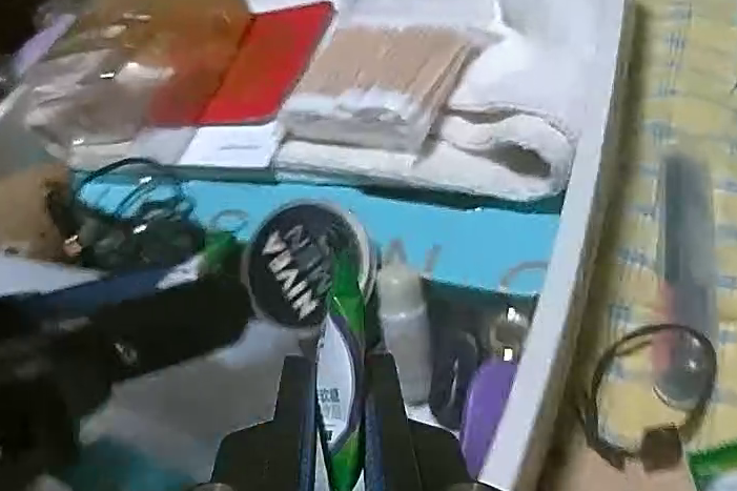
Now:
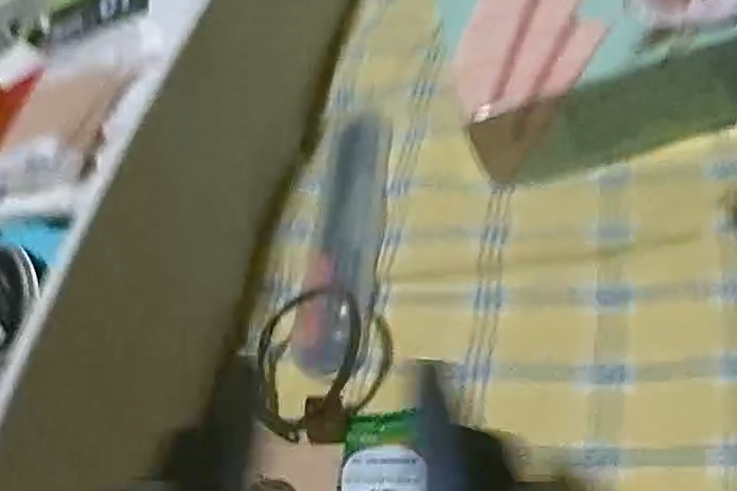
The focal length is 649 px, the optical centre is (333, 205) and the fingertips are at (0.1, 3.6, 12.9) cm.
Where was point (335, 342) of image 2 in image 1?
[690, 373]
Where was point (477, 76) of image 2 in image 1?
out of view
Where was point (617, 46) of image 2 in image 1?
out of view
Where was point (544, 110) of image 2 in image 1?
out of view
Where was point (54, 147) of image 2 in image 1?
[407, 103]
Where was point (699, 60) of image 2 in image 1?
out of view
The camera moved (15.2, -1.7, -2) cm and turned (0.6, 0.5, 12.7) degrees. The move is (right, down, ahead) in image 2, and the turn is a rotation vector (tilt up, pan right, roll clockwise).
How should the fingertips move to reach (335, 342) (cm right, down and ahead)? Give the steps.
Same point in image 1: (690, 373)
Lens distortion: too large to triangulate
Estimated depth ≈ 24.9 cm
Right of the camera = (x - centre x) × depth / focal length = (335 - 333) × 24.9 / 649 = 0.1 cm
Down from the camera = (y - centre y) × depth / focal length = (342 - 205) × 24.9 / 649 = 5.3 cm
From the fingertips = (right, down, depth) - fingertips = (0.1, 5.3, 24.9) - (0.1, 3.6, 12.9) = (0.0, 1.7, 12.0) cm
Would closing now pinch that exact spot? no
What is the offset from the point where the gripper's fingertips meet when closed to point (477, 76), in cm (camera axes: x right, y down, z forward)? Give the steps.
Same point in image 1: out of view, so can't triangulate
Estimated depth ≈ 24.6 cm
Right of the camera ≈ 5.6 cm
Down from the camera ≈ -5.1 cm
From the fingertips = (right, down, depth) - fingertips = (5.6, -5.1, 24.6) - (0.1, 3.6, 12.9) = (5.5, -8.7, 11.7) cm
Would closing now pinch that exact spot? no
